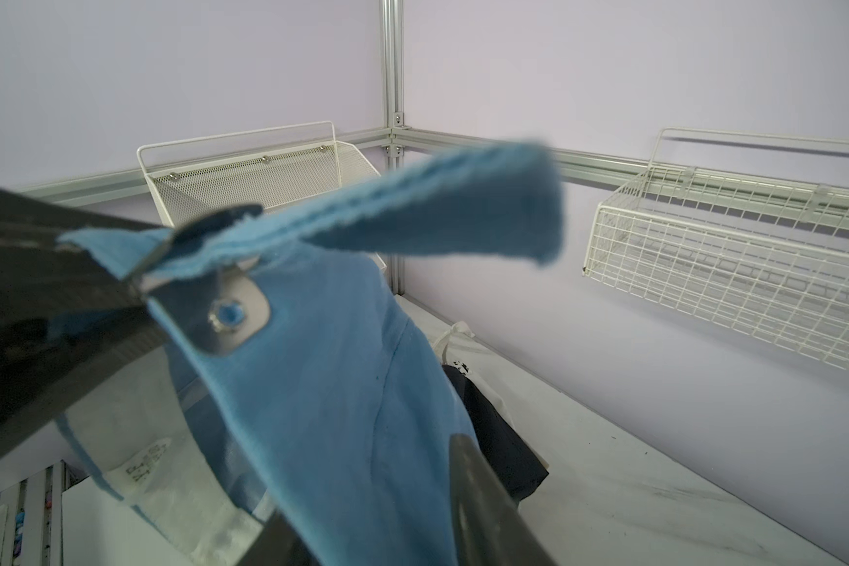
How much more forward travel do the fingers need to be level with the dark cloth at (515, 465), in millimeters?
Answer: 206 millimeters.
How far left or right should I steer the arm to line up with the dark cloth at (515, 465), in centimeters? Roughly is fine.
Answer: Right: 16 centimeters.
